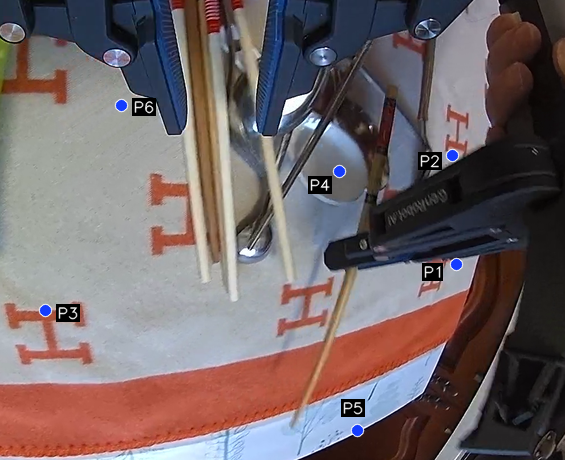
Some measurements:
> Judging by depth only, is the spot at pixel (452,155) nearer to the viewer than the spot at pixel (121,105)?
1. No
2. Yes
1.
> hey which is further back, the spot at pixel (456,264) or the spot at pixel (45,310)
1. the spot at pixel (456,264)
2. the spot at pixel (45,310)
1.
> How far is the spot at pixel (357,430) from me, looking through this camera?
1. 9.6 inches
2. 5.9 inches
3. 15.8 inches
3.
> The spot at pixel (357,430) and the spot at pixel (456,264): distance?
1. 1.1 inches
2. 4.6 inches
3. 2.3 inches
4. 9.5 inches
4.
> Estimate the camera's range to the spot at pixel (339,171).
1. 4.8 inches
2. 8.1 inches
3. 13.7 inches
2.
